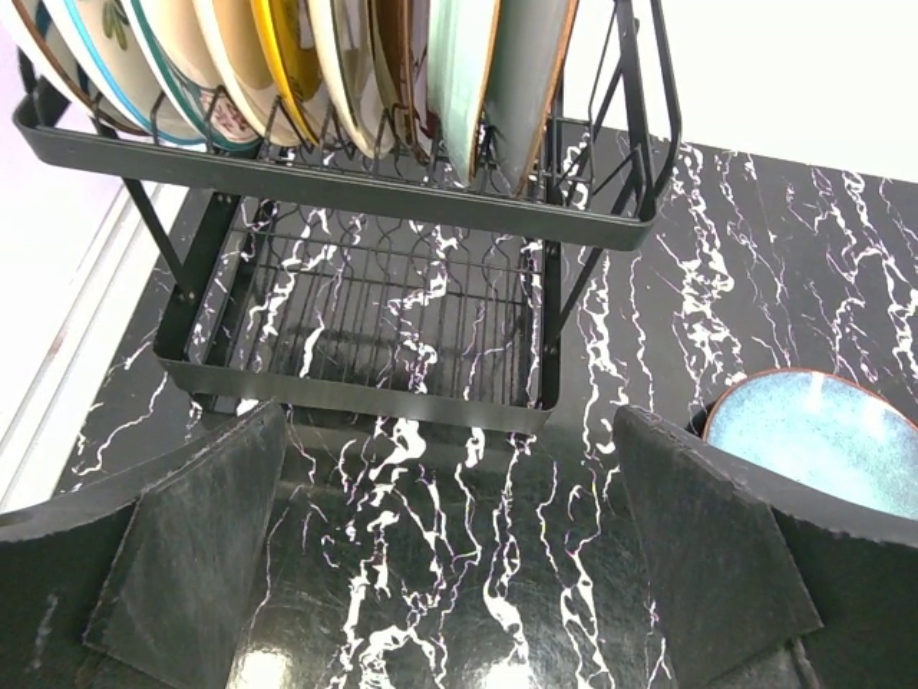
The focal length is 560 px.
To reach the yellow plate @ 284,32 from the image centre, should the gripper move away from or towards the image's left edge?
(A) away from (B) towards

B

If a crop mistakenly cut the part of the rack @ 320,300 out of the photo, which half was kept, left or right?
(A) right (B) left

A

